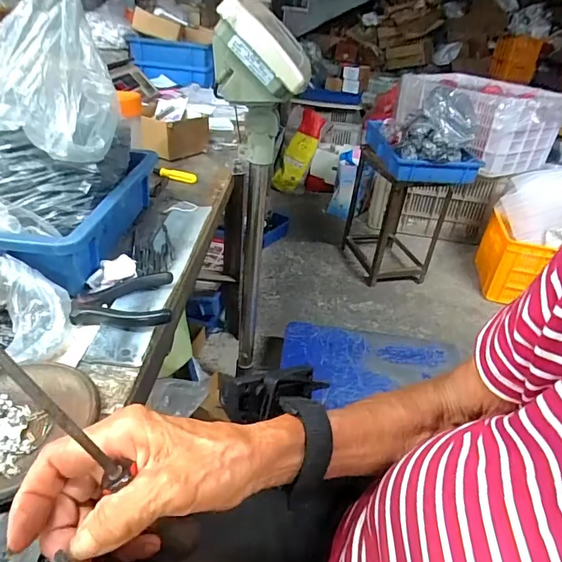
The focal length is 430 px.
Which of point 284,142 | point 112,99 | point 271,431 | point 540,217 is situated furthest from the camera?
point 284,142

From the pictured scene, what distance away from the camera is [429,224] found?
204.0 centimetres

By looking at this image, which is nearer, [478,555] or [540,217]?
[478,555]

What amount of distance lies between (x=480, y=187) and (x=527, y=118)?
35.6cm

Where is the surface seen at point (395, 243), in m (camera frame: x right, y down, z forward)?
(0.502, -0.163, 1.895)

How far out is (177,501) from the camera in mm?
204

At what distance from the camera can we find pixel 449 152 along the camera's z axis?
1320 mm

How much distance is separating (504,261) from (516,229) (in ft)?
0.55

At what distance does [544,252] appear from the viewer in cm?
150.7

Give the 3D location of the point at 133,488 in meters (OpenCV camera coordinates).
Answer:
(-0.071, 0.101, 0.208)

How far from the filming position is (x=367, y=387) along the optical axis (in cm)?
109.9

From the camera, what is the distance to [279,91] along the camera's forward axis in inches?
25.44

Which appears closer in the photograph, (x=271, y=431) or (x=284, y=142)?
(x=271, y=431)

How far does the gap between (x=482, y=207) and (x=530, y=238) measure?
0.42 metres

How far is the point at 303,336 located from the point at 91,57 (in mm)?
880

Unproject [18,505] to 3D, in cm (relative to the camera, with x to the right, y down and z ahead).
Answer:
(-12.4, 10.6, 20.4)

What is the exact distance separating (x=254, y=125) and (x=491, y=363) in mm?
609

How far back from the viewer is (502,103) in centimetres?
156.0

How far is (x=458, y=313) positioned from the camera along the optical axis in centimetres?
157.4

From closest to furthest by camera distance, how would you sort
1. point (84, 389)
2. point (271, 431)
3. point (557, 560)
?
1. point (557, 560)
2. point (271, 431)
3. point (84, 389)

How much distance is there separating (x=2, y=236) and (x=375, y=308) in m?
1.35

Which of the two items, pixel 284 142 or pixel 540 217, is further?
pixel 284 142

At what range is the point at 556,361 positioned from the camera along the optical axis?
0.788 feet
